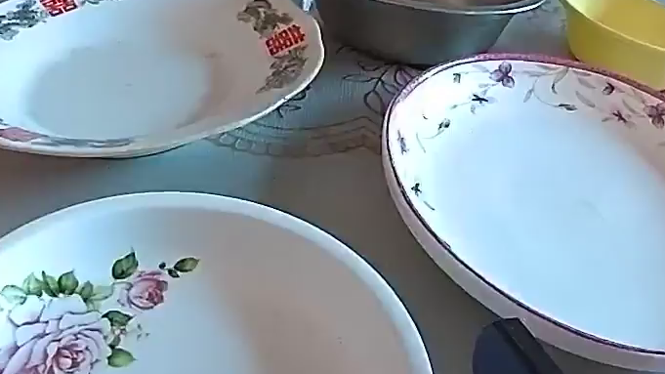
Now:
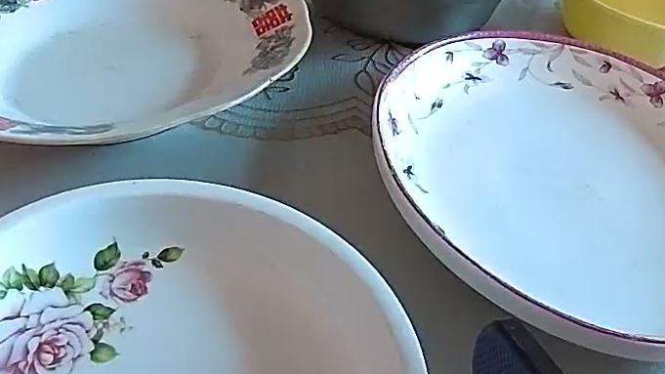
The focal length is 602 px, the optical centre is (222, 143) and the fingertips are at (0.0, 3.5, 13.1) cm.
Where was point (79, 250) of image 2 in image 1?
[97, 259]
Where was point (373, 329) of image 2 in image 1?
[381, 337]
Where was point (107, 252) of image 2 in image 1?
[125, 261]
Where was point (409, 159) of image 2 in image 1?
[417, 177]
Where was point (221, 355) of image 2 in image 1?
[234, 363]
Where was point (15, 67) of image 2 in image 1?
[32, 81]
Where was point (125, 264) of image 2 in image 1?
[142, 273]
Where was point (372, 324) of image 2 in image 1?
[380, 333]
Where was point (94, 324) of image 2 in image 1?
[111, 330]
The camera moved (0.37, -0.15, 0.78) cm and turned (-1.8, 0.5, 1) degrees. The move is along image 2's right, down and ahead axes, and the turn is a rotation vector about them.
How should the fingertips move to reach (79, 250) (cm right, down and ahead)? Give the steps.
In image 1: (97, 259)
Lens distortion: too large to triangulate
Depth by eye ≈ 19.9 cm
Right of the camera ≈ -4.9 cm
Down from the camera ≈ 3.6 cm
From the fingertips = (right, down, depth) − fingertips = (-4.9, 3.6, 19.9) − (0.0, 3.5, 13.1) = (-4.9, 0.1, 6.8) cm
Between the fingers? no
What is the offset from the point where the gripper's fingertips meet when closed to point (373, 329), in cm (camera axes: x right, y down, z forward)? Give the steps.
In image 1: (381, 337)
Lens distortion: too large to triangulate
Depth by eye ≈ 15.9 cm
Right of the camera ≈ 4.2 cm
Down from the camera ≈ 5.2 cm
From the fingertips = (right, down, depth) − fingertips = (4.2, 5.2, 15.9) − (0.0, 3.5, 13.1) = (4.2, 1.7, 2.8) cm
Between the fingers? no
